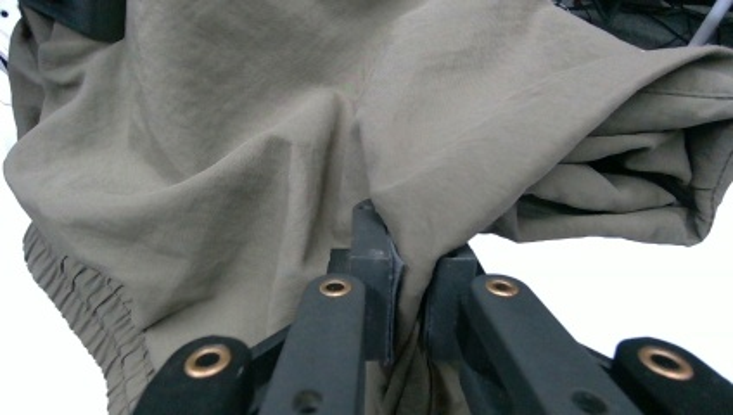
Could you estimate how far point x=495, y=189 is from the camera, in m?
Approximately 0.075 metres.

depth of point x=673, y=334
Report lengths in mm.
Approximately 201 millimetres.

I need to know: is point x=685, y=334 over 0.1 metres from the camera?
Yes.

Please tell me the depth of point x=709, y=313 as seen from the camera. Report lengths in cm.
Approximately 20.6 centimetres.

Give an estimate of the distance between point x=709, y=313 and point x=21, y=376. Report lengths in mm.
Approximately 390 millimetres.

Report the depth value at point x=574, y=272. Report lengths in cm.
Approximately 22.6 centimetres.

